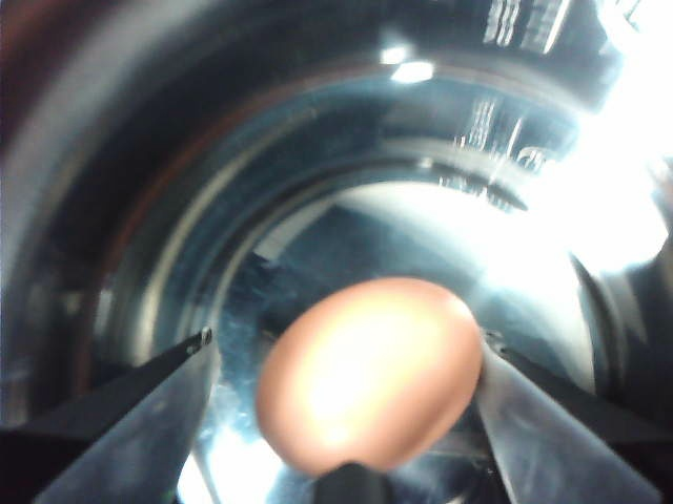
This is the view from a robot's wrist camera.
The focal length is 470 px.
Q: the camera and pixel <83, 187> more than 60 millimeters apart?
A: Yes
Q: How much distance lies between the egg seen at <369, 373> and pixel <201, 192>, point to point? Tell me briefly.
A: 90 millimeters
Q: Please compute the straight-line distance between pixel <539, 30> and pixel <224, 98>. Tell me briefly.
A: About 84 millimeters, straight-line.
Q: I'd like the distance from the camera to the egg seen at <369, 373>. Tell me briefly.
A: Maybe 98 millimeters.
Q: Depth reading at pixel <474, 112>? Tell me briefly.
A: That's 142 millimeters.
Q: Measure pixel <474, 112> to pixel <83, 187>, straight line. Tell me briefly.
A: Looks like 114 millimeters.
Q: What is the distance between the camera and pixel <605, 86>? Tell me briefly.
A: 112 millimeters or so.
